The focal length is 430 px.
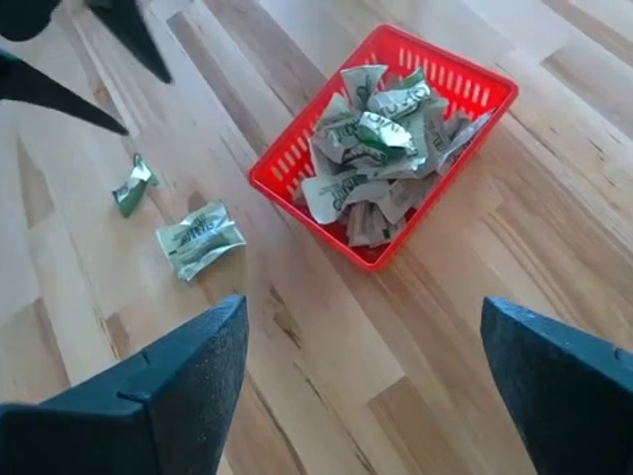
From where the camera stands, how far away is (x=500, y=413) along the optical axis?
259 mm

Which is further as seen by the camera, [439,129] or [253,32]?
[253,32]

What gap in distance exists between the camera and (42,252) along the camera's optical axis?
0.39 m

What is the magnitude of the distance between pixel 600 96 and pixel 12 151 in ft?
1.77

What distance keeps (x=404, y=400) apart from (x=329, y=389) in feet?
0.17

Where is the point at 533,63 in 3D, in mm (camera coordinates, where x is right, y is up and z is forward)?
(172, 137, 332)

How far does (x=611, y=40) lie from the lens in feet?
1.05

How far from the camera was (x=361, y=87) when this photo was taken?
1.011ft

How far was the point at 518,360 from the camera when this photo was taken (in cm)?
8.8

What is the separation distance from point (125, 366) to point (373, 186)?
0.24 m

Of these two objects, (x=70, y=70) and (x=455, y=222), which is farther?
(x=70, y=70)

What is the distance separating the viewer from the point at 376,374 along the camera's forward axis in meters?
0.29

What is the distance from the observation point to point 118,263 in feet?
1.21

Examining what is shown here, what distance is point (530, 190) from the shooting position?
30.0 cm

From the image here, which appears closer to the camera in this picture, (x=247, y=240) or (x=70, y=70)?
(x=247, y=240)

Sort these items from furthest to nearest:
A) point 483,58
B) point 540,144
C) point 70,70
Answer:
point 70,70
point 483,58
point 540,144

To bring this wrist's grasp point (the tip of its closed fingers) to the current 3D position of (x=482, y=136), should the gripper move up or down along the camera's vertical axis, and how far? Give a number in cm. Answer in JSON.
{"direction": "up", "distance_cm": 8.1}

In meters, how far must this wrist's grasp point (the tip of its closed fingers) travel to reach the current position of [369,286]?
0.20

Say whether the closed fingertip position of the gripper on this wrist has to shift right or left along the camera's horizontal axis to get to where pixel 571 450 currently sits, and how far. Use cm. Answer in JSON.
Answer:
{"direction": "right", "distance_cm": 3.0}

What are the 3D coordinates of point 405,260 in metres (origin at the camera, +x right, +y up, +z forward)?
(0.064, -0.017, 0.306)

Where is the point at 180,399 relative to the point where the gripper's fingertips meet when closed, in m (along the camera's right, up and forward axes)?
(-0.036, -0.007, -0.039)

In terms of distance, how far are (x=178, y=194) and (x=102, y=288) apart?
0.10 m

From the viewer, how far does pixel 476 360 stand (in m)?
0.27

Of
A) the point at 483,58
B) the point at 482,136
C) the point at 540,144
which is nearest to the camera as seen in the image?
the point at 482,136

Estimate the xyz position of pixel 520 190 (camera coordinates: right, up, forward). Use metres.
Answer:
(0.146, 0.034, 0.302)

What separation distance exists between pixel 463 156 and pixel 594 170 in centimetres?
11.0

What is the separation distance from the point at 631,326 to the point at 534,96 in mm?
178
